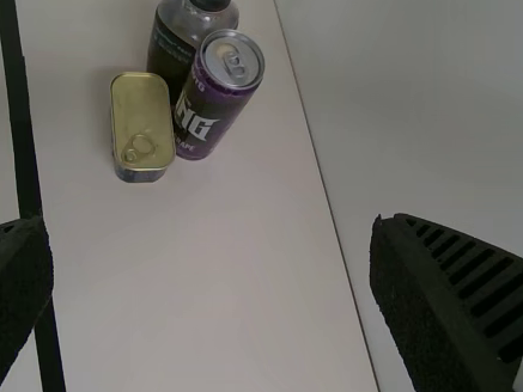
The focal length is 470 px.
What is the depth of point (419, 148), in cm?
41.3
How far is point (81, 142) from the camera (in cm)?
46.8
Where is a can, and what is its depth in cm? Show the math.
Position in the image: (224, 79)
Opposite edges: (185, 82), (241, 110)
Apparent span = √((241 - 185)² + (110 - 82)²) = 63 px
Physical span ≈ 5.2 cm
Depth = focal length × physical span / apparent span = 470 × 5.2 / 63 = 38.8 cm
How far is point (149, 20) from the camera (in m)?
0.534
